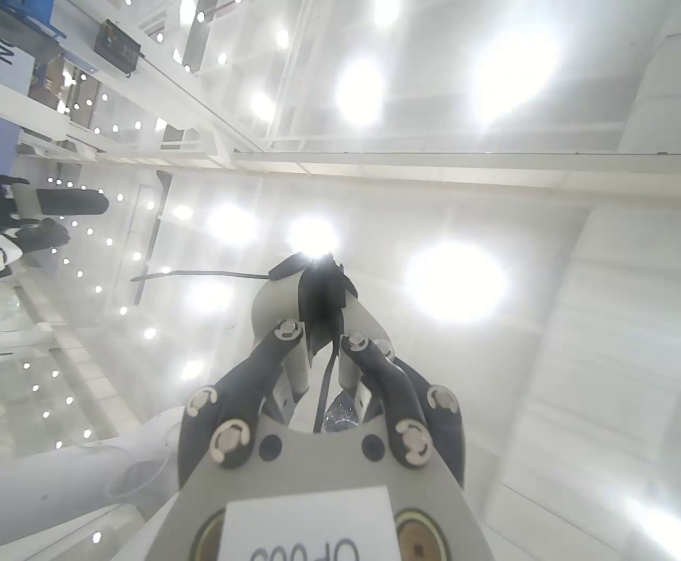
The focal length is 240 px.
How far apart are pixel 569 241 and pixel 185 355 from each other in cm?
692.2

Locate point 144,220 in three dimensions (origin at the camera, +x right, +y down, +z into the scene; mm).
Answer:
(-4280, -1376, 5562)

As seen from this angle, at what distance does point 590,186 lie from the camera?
3.292 m

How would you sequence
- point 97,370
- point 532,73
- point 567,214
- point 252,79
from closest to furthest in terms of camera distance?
point 532,73, point 567,214, point 252,79, point 97,370

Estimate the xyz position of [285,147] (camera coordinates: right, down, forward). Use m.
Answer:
(-0.820, -2.596, 4.679)

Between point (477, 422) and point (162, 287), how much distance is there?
6.601 metres

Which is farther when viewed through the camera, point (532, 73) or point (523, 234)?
point (523, 234)

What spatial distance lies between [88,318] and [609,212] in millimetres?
10153

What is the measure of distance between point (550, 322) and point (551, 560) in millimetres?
3113

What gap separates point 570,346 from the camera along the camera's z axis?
322.4cm

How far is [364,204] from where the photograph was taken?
4.418 meters

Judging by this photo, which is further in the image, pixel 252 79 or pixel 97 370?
pixel 97 370

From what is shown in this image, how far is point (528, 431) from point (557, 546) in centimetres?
132.6

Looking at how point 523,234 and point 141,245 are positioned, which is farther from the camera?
point 141,245

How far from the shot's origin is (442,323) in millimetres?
4177

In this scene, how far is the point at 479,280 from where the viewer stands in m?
3.986

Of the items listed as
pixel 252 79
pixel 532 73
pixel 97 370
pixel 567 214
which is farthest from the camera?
pixel 97 370

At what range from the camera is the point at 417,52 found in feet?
11.433

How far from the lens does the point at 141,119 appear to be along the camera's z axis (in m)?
5.325

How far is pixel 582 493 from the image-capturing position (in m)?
2.989

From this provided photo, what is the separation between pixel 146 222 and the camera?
218.50 inches

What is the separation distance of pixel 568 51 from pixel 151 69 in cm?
578.1

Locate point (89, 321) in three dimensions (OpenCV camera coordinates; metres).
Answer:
(-5.815, 1.035, 5.798)
